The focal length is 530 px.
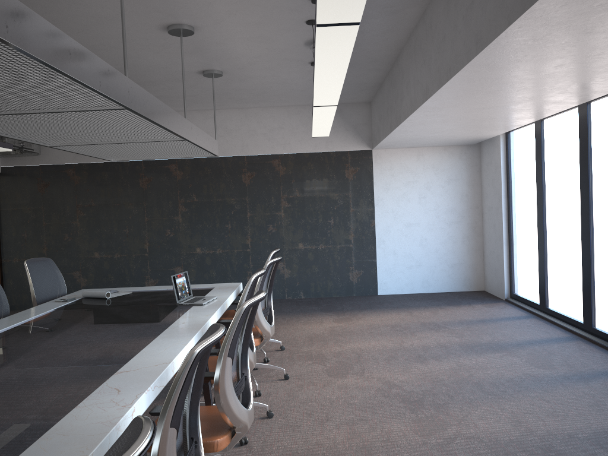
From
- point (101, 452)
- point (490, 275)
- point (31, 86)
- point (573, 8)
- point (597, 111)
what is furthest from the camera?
point (490, 275)

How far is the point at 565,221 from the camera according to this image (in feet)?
20.9

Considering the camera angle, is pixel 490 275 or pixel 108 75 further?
pixel 490 275

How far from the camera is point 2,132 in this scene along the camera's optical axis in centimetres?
424

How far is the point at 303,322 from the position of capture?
24.0 ft

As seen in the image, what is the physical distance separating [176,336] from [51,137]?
7.37ft

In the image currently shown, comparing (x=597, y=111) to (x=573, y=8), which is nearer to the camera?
(x=573, y=8)

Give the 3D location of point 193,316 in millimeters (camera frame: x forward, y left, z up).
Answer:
(4311, 907, -727)

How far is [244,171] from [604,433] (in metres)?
6.83

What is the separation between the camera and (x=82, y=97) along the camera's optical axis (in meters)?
3.12

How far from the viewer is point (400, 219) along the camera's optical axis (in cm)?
918

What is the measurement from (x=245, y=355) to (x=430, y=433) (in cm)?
154

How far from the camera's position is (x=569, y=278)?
250 inches

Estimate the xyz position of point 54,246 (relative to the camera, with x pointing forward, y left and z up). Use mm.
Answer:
(9261, 4381, -329)

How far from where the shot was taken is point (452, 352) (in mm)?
5568

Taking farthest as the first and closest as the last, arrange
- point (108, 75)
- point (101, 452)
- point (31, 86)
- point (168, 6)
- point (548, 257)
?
point (548, 257), point (168, 6), point (108, 75), point (31, 86), point (101, 452)

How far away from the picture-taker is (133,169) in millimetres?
9190

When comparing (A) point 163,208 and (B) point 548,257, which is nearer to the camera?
(B) point 548,257

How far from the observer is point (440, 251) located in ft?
30.2

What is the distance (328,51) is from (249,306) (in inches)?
56.6

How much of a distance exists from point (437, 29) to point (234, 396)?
11.1ft

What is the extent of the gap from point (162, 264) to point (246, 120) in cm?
291

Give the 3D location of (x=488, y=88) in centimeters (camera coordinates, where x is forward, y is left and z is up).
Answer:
(445, -156, 118)
